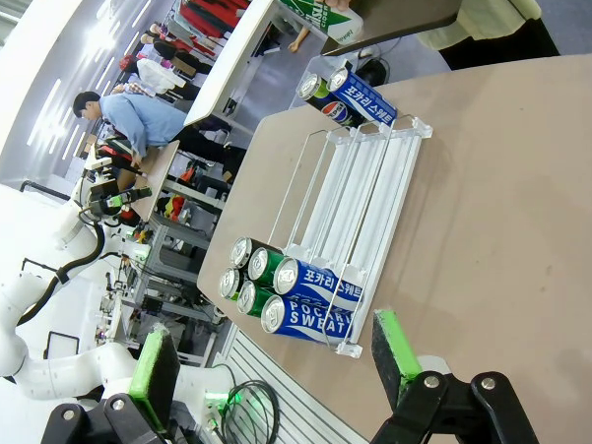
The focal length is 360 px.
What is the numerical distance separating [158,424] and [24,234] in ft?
11.43

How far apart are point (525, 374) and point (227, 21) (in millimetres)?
4353

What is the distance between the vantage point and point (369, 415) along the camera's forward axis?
44.5 cm

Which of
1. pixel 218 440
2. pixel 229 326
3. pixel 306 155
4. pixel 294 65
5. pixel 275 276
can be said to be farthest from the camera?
pixel 294 65

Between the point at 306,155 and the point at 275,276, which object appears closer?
the point at 275,276

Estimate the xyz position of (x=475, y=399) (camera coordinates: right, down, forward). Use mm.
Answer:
(53, 52, 87)

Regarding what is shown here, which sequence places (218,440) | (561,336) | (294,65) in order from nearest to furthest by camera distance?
1. (561,336)
2. (218,440)
3. (294,65)

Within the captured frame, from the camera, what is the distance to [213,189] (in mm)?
3338

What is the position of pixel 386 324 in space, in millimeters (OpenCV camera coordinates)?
(33, 37, 125)

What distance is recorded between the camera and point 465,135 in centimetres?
48.3

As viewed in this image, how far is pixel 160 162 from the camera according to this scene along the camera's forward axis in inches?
95.40

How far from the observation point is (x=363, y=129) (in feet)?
2.25

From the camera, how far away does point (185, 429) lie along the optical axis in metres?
1.09

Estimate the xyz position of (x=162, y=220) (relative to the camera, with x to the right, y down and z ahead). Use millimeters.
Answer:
(-998, -18, 2555)

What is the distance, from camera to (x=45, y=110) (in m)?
3.55

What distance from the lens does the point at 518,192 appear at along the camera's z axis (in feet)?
1.27

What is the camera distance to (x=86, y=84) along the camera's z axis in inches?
152.80

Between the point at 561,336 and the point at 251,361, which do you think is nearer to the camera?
the point at 561,336

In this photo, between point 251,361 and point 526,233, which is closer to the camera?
point 526,233

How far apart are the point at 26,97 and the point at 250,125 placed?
2.83 meters

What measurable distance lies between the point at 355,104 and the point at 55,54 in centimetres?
450.3

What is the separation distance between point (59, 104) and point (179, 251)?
2.81 metres

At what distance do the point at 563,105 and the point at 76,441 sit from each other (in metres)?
0.54
